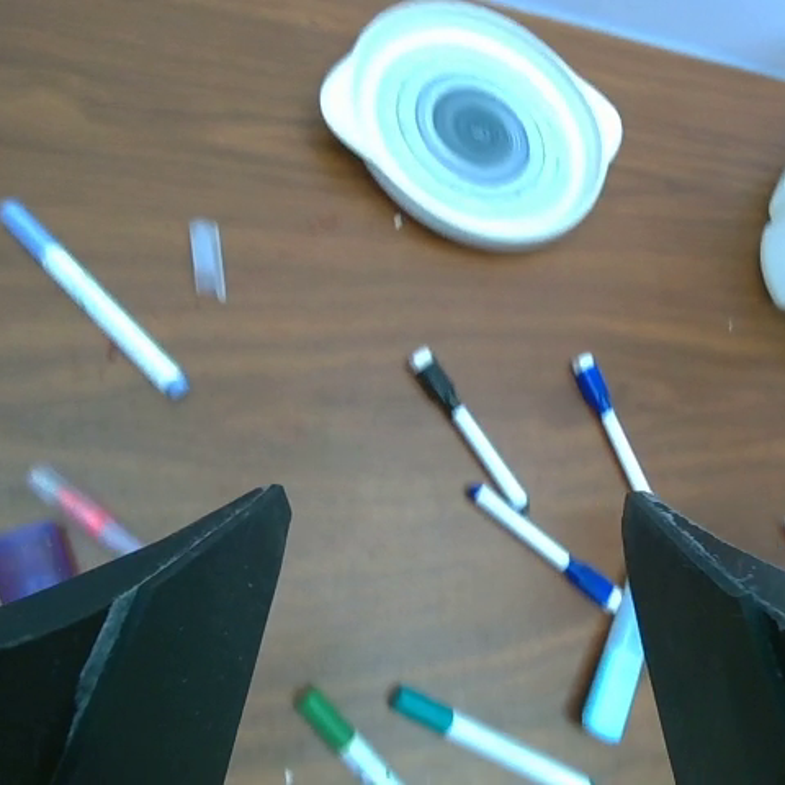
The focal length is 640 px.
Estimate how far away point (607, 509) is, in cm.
40.2
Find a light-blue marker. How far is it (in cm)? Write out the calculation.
Location: (43, 246)
Edge pixels: (1, 205), (184, 394)
Size in the image = √((184 - 1)² + (394 - 205)²) = 263 px
True size ≈ 12.8 cm
Distance from the camera = focal length × true size / size in the image = 640 × 12.8 / 263 = 31.1 cm
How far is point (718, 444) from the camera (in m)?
0.453
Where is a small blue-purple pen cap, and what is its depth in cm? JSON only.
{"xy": [31, 560], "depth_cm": 26.5}
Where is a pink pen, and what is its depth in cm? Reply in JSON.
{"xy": [46, 483], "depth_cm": 28.2}
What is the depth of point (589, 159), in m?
0.459
